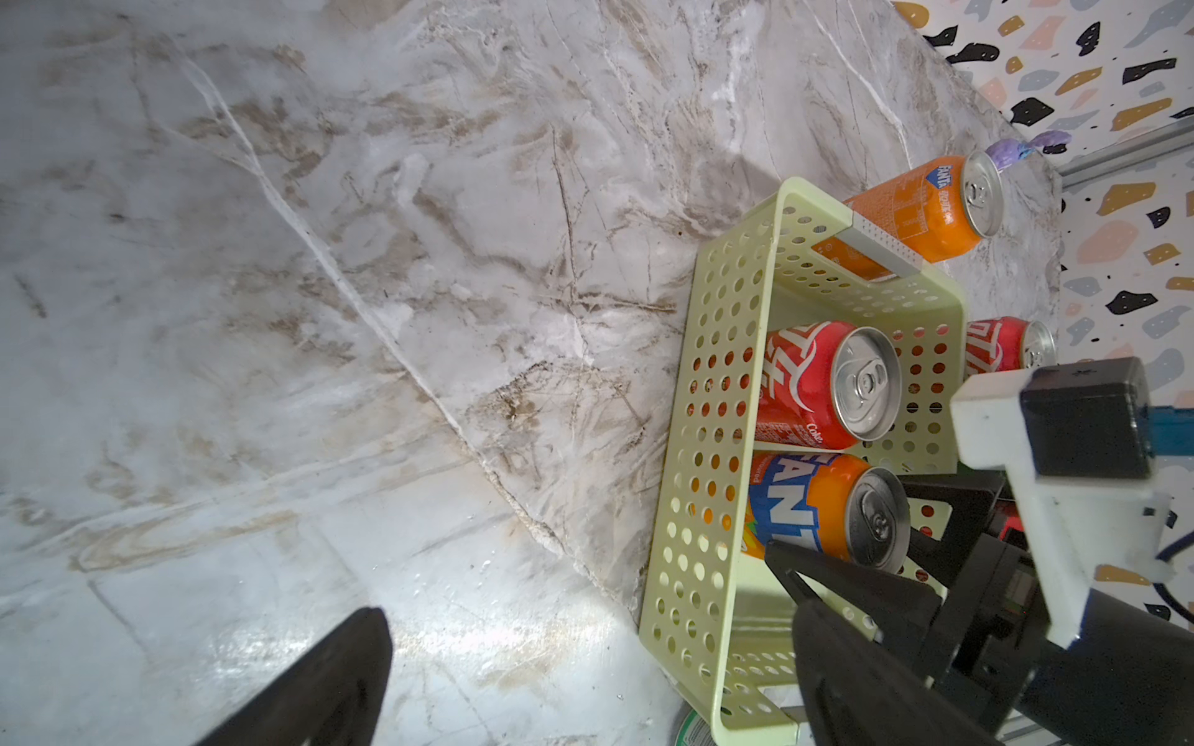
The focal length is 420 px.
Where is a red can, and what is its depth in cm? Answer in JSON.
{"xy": [831, 368], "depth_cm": 20.4}
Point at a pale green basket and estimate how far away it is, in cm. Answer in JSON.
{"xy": [715, 630], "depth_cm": 21.8}
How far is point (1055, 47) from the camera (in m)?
0.501
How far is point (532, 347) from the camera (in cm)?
25.8
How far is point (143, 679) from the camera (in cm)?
17.8
